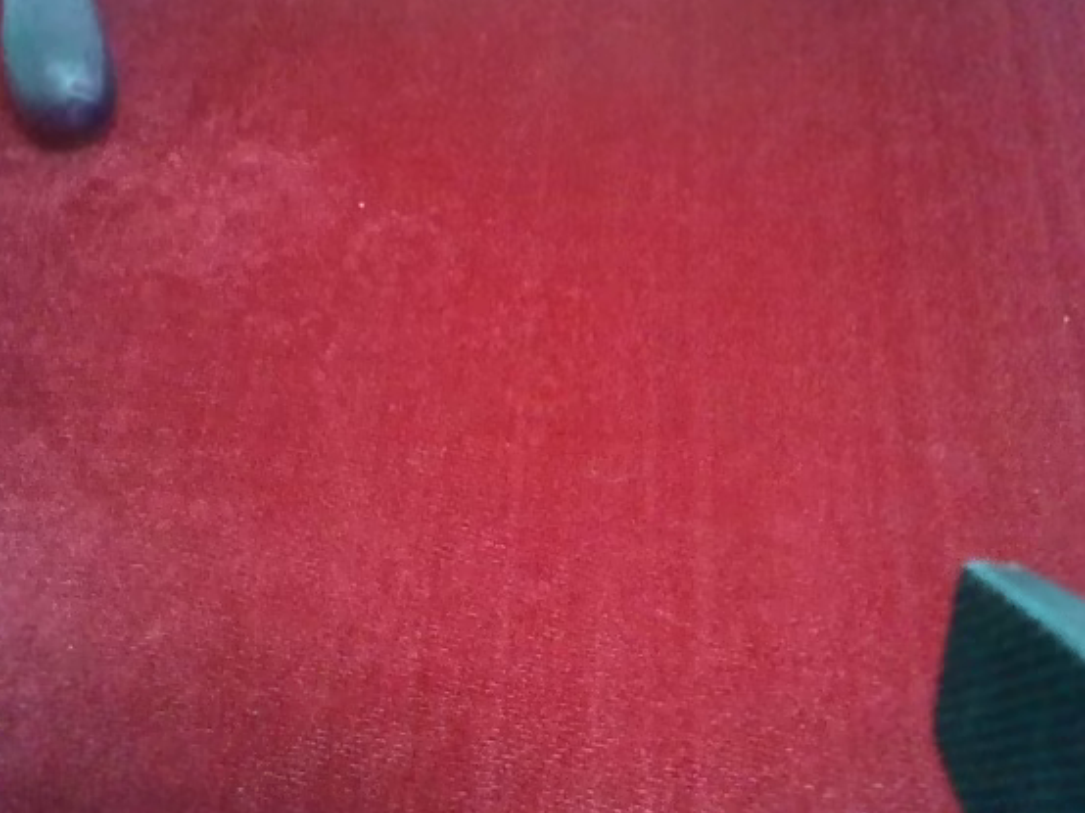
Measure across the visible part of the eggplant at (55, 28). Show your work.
True size ≈ 4.2 cm
Endpoints: (1, 38), (103, 21)
Apparent size = √((103 − 1)² + (38 − 21)²) = 103 px
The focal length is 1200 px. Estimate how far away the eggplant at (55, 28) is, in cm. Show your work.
Depth = focal length × true size / apparent size = 1200 × 4.2 / 103 = 48.9 cm
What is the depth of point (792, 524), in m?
0.398
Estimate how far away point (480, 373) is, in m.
0.438
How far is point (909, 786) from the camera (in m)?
0.351
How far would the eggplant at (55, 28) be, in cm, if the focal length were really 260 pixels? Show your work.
Depth = focal length × true size / apparent size = 260 × 4.2 / 103 = 10.6 cm
